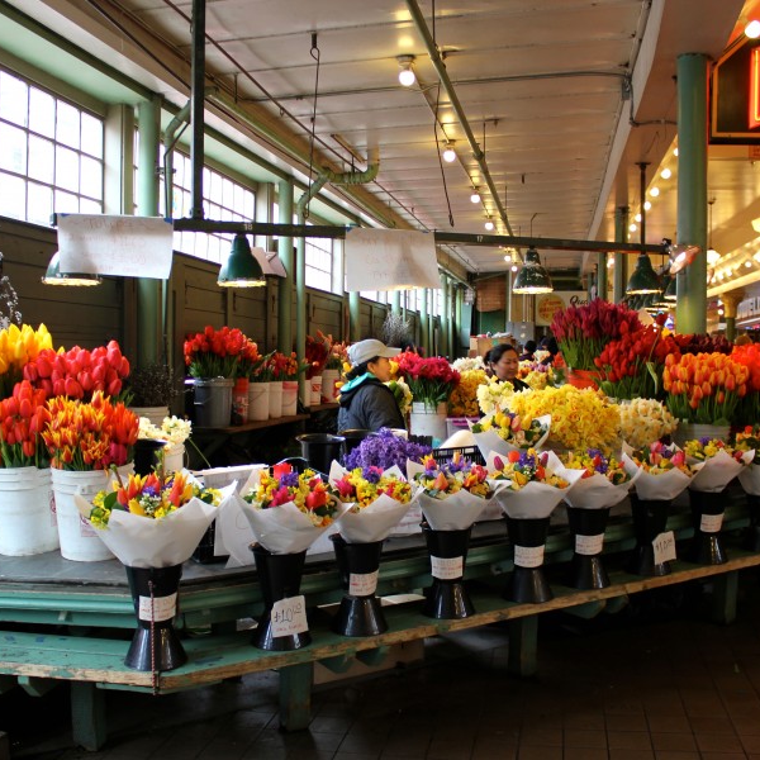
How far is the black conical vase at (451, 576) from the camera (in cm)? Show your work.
Edges: (447, 530), (449, 619)
Real span ≈ 28.9 cm
Apparent span = √((449 − 447)² + (619 − 530)²) = 89 px
Focal length ≈ 760 px
Depth = focal length × real span ÷ apparent span = 760 × 28.9 ÷ 89 = 246.8 cm
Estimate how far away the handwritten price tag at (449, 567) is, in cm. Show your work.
Edges: (430, 567), (463, 567)
Real span ≈ 10.6 cm
Apparent span = 463 − 430 = 33 px
Depth = focal length × real span ÷ apparent span = 760 × 10.6 ÷ 33 = 244.1 cm
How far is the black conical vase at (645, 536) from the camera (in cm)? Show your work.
Edges: (649, 500), (651, 576)
Real span ≈ 29.6 cm
Apparent span = √((651 − 649)² + (576 − 500)²) = 76 px
Depth = focal length × real span ÷ apparent span = 760 × 29.6 ÷ 76 = 296.0 cm
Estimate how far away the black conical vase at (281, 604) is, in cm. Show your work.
Edges: (281, 554), (282, 651)
Real span ≈ 27.9 cm
Apparent span = √((282 − 281)² + (651 − 554)²) = 97 px
Depth = focal length × real span ÷ apparent span = 760 × 27.9 ÷ 97 = 218.6 cm
